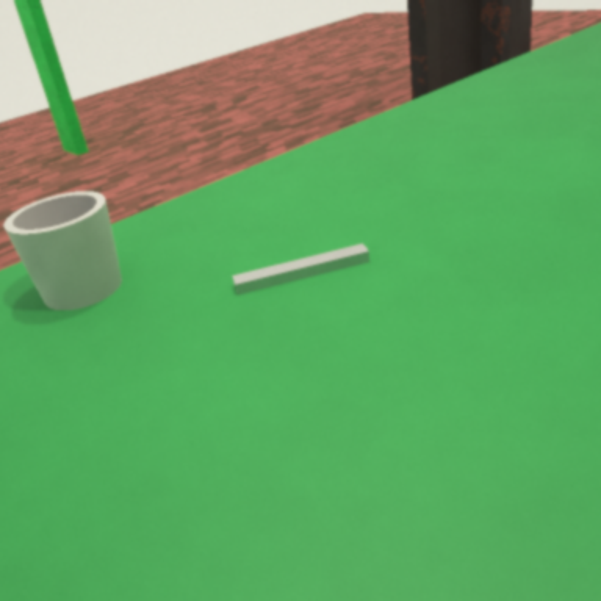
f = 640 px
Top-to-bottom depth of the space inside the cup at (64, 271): 43 mm
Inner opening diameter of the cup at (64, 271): 43 mm
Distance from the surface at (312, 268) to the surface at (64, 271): 123 mm
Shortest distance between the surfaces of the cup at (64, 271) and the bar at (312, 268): 66 mm
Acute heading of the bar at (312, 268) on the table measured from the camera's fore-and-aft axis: 80°
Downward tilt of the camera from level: 31°
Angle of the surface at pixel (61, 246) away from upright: 5°
